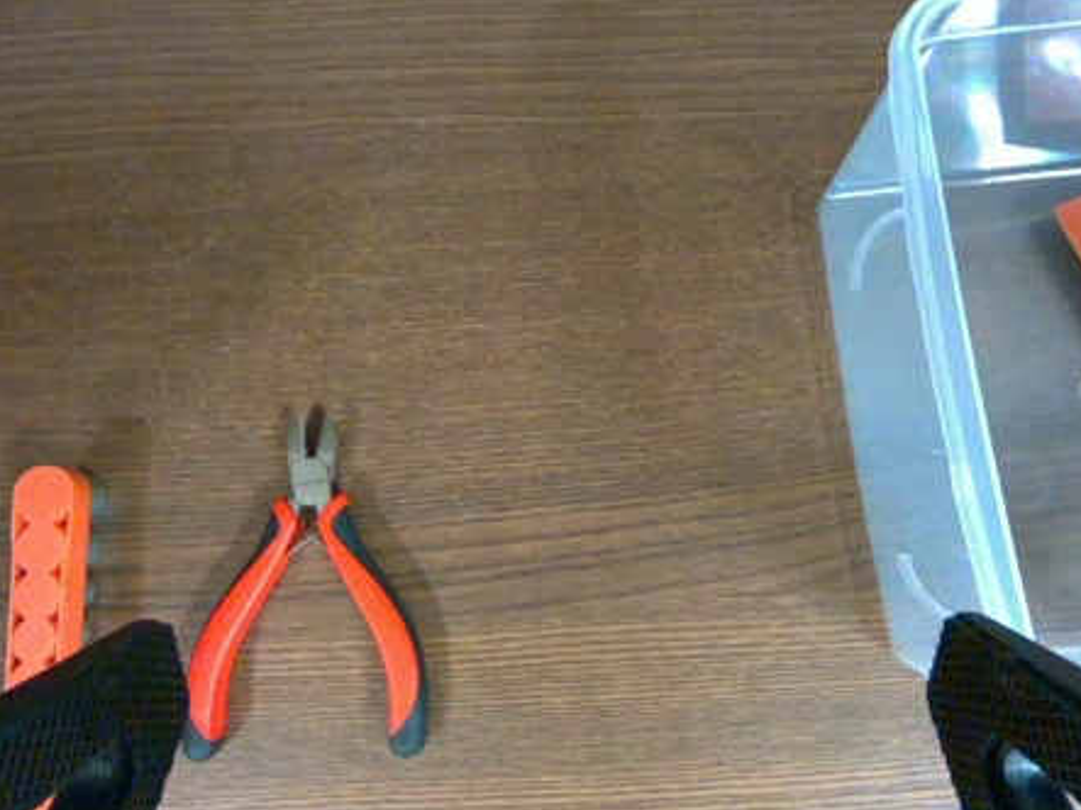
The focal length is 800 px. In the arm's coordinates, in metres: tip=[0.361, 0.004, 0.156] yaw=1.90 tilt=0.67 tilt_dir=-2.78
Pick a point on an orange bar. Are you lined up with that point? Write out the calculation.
Orange bar: pixel (45, 579)
Going straight down, the gripper lands at: (574, 592)
Error right in the image ~ -0.160 m
Error up in the image ~ 0.002 m
Image right, in the arm's axes = (cos(yaw), sin(yaw)) = (cos(1.90), sin(1.90)) = (-0.323, 0.946)
Image up, in the arm's axes = (-sin(yaw), cos(yaw)) = (-0.946, -0.323)
Move = error right * image right + error up * image up = -0.160 * (-0.323, 0.946) + 0.002 * (-0.946, -0.323) = (0.050, -0.152) m
Target = tip + move = (0.361, 0.004) + (0.050, -0.152) = (0.411, -0.148) m
Distance to move = sqrt(0.050**2 + (-0.152)**2) = 0.160 m
Lined up (within 0.02 m)? 0.160 >= 0.02, so no
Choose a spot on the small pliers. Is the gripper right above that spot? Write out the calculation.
Small pliers: pixel (311, 481)
Going straight down, the gripper lands at: (574, 592)
Error right in the image ~ -0.085 m
Error up in the image ~ 0.034 m
Image right, in the arm's axes = (cos(yaw), sin(yaw)) = (cos(1.90), sin(1.90)) = (-0.323, 0.946)
Image up, in the arm's axes = (-sin(yaw), cos(yaw)) = (-0.946, -0.323)
Move = error right * image right + error up * image up = -0.085 * (-0.323, 0.946) + 0.034 * (-0.946, -0.323) = (-0.005, -0.091) m
Target = tip + move = (0.361, 0.004) + (-0.005, -0.091) = (0.356, -0.087) m
Distance to move = sqrt((-0.005)**2 + (-0.091)**2) = 0.091 m
Lined up (within 0.02 m)? 0.091 >= 0.02, so no
